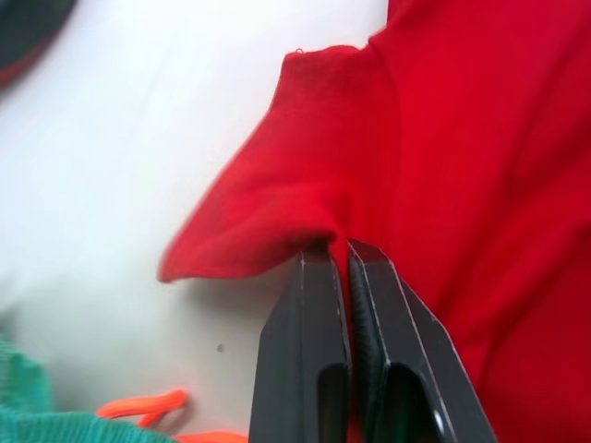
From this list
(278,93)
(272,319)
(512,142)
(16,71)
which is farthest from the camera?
(16,71)

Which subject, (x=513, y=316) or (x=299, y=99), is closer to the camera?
(x=513, y=316)

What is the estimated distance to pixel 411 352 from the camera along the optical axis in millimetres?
59

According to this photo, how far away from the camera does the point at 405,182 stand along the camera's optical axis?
0.11 metres

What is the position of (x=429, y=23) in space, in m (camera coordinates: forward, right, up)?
(0.122, 0.046, 0.067)

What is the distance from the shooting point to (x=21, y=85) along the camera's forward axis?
0.23 m

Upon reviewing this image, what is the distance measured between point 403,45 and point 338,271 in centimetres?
9.0

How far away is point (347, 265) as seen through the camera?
78mm

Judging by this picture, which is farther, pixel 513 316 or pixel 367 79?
pixel 367 79

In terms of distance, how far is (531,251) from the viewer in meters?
0.08

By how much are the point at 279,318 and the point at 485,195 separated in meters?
0.06

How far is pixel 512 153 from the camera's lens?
0.10m

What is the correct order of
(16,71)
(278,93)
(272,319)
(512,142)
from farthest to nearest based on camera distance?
1. (16,71)
2. (278,93)
3. (512,142)
4. (272,319)

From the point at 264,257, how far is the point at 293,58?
78 millimetres

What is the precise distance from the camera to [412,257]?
0.311ft

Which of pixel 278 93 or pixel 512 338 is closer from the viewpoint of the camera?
pixel 512 338

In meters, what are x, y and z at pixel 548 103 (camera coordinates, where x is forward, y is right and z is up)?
(0.097, 0.069, 0.032)

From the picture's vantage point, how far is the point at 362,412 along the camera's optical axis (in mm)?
62

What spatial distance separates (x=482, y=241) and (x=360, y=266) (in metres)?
0.04

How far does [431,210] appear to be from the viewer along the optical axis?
98 millimetres

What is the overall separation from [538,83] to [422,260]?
0.197 feet

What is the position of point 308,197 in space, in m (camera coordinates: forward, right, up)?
(0.097, 0.003, 0.006)
